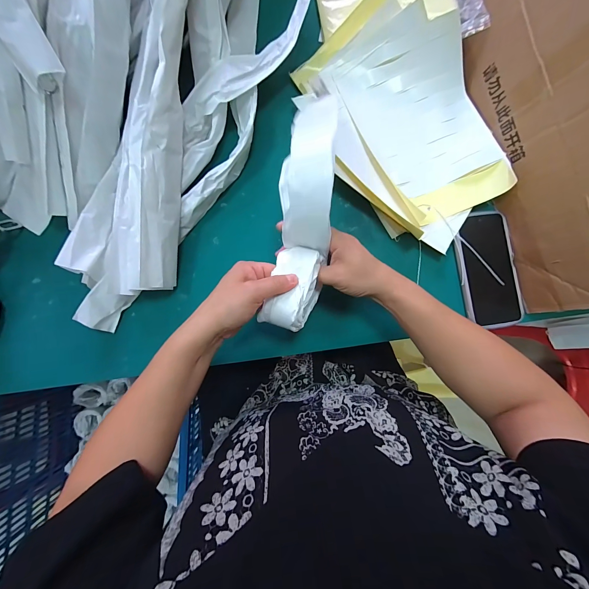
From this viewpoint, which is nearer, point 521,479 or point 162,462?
point 521,479

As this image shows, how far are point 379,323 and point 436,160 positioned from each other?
0.880ft

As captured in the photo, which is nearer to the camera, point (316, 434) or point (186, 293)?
point (316, 434)

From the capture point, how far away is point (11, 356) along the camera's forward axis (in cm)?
40.6

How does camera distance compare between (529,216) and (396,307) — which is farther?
(529,216)

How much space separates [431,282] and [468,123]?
0.826ft

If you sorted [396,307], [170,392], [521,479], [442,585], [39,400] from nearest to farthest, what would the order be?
[442,585] < [521,479] < [170,392] < [396,307] < [39,400]

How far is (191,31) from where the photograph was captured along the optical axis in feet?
1.216

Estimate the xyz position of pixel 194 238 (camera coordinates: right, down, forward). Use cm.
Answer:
(-14.3, -8.1, 40.1)

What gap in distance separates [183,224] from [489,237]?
464 mm

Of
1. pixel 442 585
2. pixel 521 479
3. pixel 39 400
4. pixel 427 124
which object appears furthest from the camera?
pixel 39 400

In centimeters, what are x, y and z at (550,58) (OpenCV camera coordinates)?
(31.7, -29.3, 33.8)

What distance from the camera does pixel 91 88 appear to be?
32.4cm

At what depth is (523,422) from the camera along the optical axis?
0.840 ft

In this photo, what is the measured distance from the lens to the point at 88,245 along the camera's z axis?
1.127 feet

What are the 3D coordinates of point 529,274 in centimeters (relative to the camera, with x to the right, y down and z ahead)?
(34.6, -3.0, 40.5)

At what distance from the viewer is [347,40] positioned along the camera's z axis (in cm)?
41.7

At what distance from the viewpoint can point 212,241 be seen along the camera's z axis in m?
0.403

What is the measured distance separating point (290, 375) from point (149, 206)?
32.3 cm

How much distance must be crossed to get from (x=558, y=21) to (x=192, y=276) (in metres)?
0.554

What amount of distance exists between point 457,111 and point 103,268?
0.565 m

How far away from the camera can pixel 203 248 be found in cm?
40.0

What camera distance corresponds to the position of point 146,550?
192 millimetres
